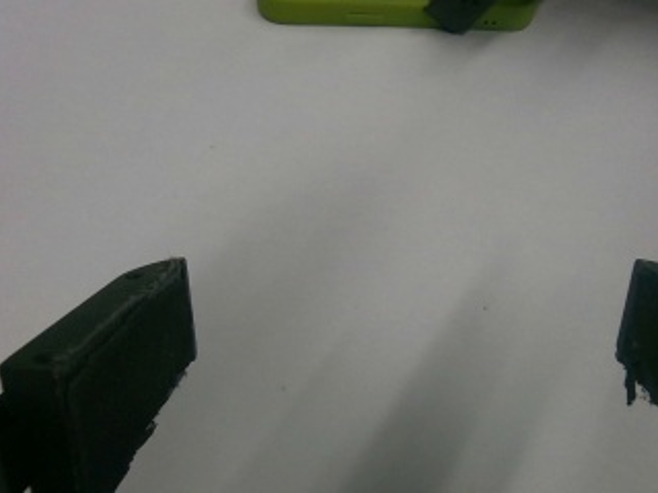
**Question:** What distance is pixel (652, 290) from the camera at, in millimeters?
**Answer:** 77 mm

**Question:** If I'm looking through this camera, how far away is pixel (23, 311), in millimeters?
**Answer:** 147 mm

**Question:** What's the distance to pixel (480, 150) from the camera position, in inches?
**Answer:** 7.4 in

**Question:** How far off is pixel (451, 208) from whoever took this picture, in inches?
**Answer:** 6.7 in

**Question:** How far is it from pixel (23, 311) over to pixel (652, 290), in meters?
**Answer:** 0.171 m

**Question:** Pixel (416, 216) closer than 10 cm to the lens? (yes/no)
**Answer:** no

